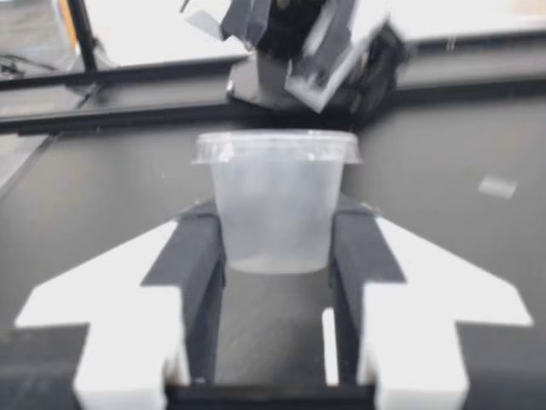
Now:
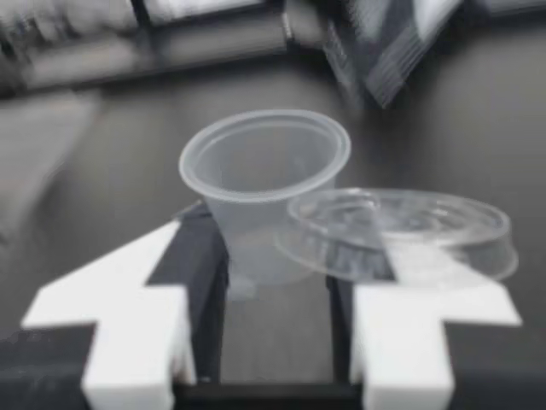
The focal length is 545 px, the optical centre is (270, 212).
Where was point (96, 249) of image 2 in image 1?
[33, 279]
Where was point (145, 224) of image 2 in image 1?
[84, 257]
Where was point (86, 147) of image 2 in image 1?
[26, 184]
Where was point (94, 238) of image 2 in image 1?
[31, 269]
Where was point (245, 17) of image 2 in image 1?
[189, 76]
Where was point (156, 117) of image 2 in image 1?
[99, 160]
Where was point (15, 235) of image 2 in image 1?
out of view
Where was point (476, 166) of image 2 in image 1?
[394, 216]
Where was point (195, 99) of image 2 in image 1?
[138, 146]
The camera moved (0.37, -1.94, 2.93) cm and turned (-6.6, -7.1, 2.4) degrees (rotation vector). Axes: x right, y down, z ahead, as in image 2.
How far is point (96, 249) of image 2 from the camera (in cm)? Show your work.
Same point in image 1: (33, 279)
Lens distortion: small
With the camera's turn undone = (33, 279) rotated by (6.6, 7.1, -2.4) degrees = (113, 222)
Shift in y = 222 - 249 = -27 px
Pixels from centre = 222 - 212 = 10 px
Depth = (focal length * move down - pixels from centre * move ahead) / shift = (545 * (-1.94) - 10 * 2.93) / (-27) = (-1057.3 - 29.3) / (-27) = -1086.6 / (-27) = 40.2 cm
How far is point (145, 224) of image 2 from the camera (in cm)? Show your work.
Same point in image 1: (84, 257)
Lens distortion: small
With the camera's turn undone = (84, 257) rotated by (6.6, 7.1, -2.4) degrees = (158, 200)
Shift in y = 200 - 224 = -24 px
Pixels from centre = 200 - 212 = -12 px
Depth = (focal length * move down - pixels from centre * move ahead) / shift = (545 * (-1.94) - (-12) * 2.93) / (-24) = (-1057.3 - (-35.16)) / (-24) = -1022.14 / (-24) = 42.6 cm
